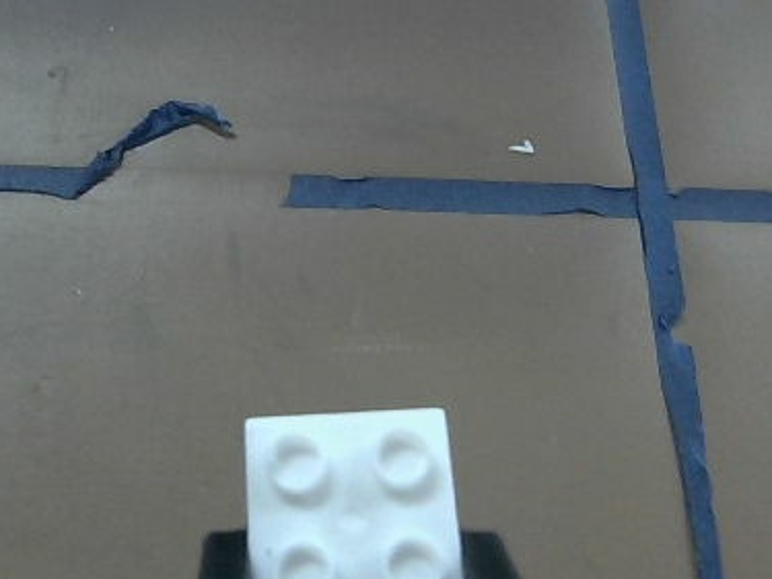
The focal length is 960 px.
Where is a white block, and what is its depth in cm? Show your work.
Pixel: (353, 534)
Opposite edges: (248, 527), (455, 515)
Span in the image = sqrt((455 - 248)^2 + (527 - 515)^2) = 207 px
Real span ≈ 3.2 cm
Distance from the camera = focal length * real span / span in the image = 960 * 3.2 / 207 = 14.8 cm
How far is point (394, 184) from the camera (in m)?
0.271
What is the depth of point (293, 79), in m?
0.281
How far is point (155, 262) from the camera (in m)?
0.260
